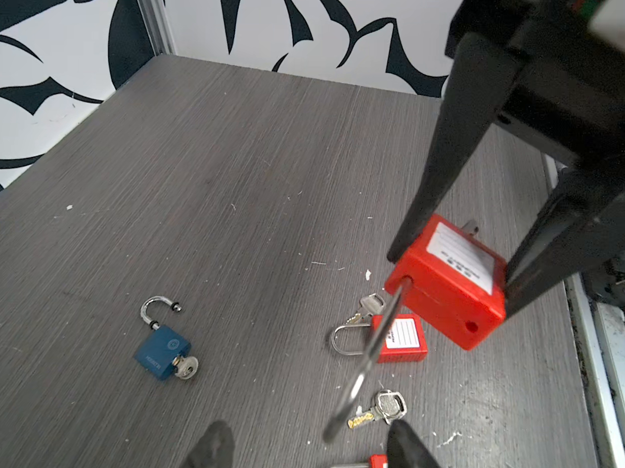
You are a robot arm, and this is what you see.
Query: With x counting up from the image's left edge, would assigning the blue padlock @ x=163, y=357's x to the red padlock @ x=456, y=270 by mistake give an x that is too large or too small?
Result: too small
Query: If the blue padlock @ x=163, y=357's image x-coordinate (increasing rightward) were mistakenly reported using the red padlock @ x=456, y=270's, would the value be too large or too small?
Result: too large
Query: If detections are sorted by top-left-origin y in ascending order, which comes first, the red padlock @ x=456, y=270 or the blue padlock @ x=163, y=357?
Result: the red padlock
